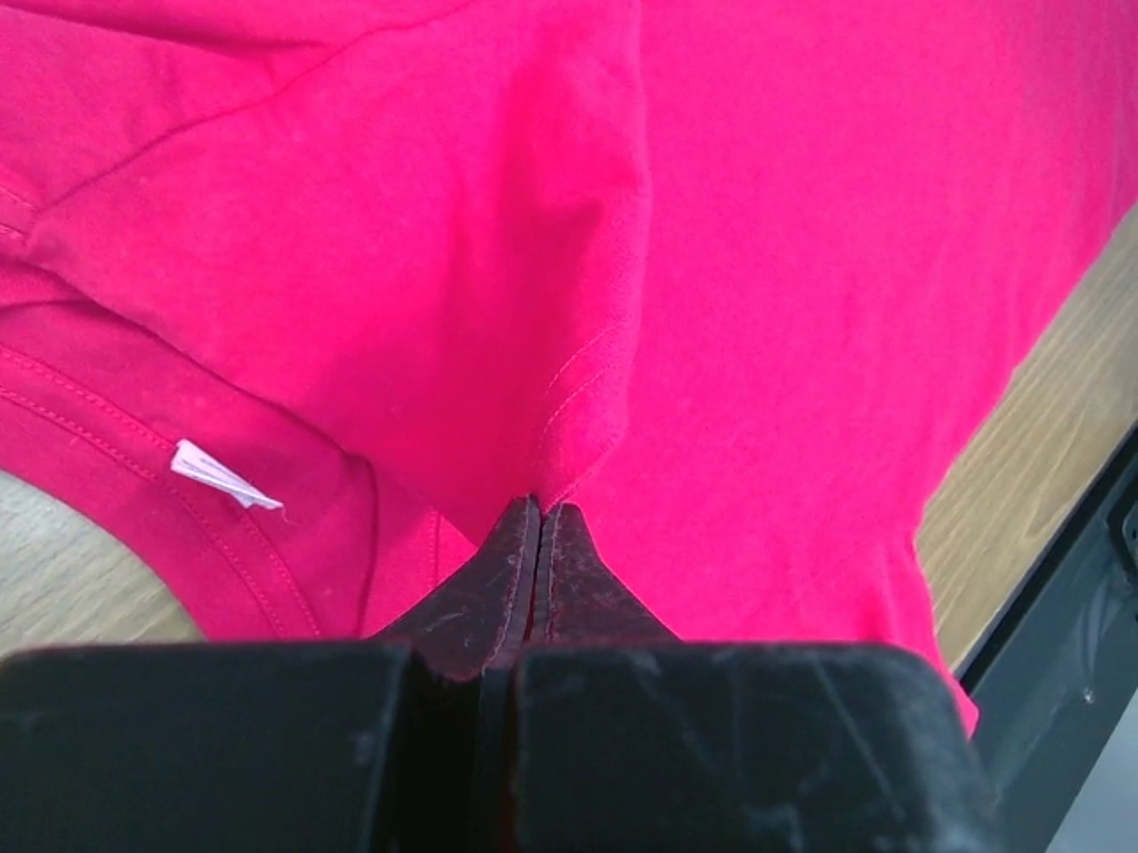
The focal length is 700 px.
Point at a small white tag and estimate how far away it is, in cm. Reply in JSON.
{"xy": [191, 462], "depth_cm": 18.0}
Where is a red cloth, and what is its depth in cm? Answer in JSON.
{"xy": [345, 244], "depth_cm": 19.7}
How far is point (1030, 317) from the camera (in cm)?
37.6
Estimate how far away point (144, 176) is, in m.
0.166
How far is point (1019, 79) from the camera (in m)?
0.364
